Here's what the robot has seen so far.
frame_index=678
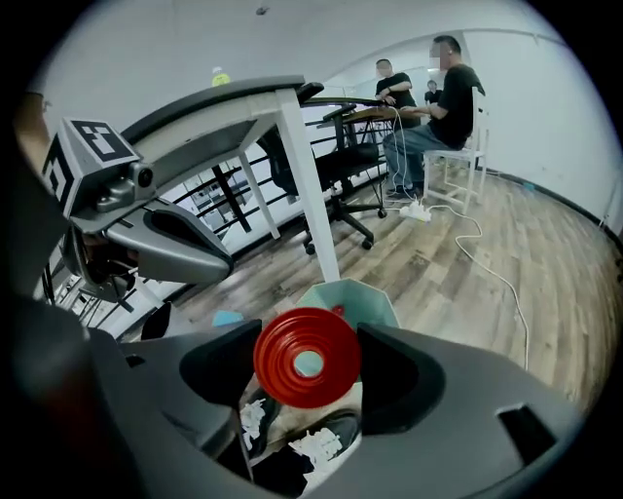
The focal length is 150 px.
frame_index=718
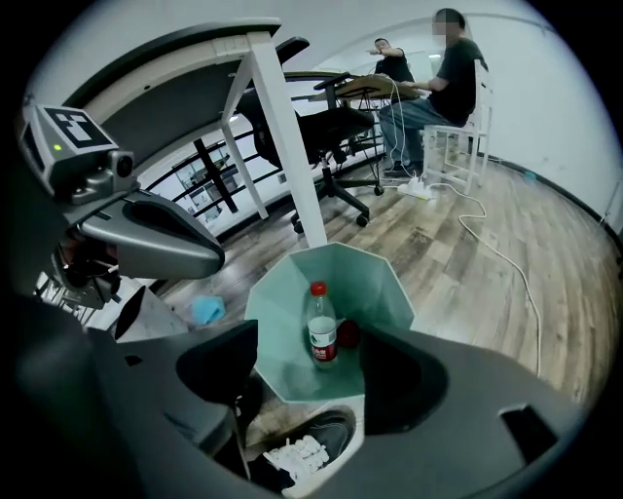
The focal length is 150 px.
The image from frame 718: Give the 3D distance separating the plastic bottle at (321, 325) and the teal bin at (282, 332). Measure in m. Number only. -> 0.079
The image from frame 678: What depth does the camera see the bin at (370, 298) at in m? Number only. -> 0.313
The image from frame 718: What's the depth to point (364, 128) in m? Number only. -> 0.453
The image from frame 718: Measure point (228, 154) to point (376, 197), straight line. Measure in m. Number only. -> 1.033
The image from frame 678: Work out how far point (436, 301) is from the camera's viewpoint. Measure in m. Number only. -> 0.448
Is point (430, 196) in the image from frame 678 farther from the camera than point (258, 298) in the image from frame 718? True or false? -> True.
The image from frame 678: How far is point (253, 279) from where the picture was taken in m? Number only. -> 0.854
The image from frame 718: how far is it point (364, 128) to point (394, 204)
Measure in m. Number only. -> 0.465
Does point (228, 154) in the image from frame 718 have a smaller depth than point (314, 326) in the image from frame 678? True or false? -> False.
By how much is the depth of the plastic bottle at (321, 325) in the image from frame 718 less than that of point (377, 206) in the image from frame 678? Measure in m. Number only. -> 0.707
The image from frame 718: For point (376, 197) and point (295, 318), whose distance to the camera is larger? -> point (376, 197)
